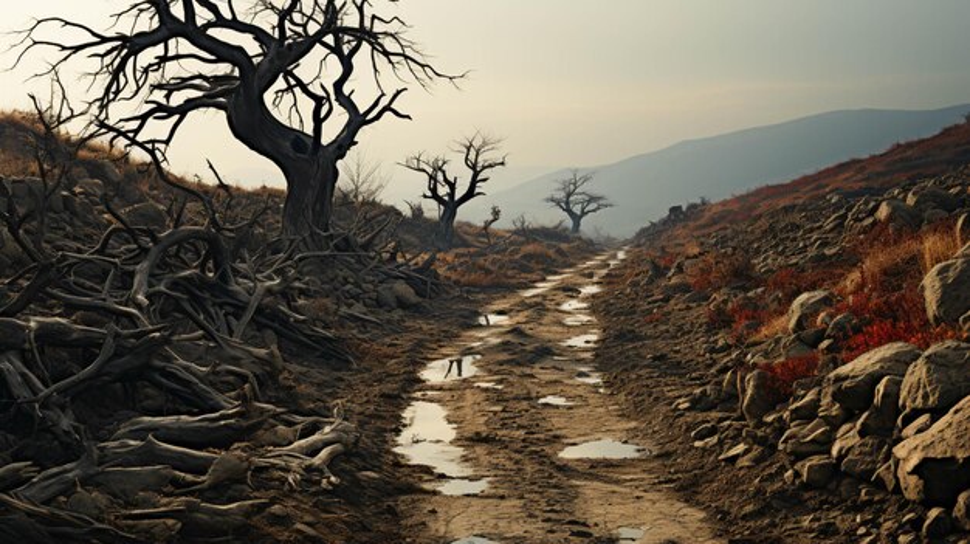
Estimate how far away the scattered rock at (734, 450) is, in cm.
804.7
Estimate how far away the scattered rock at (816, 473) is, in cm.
687.9
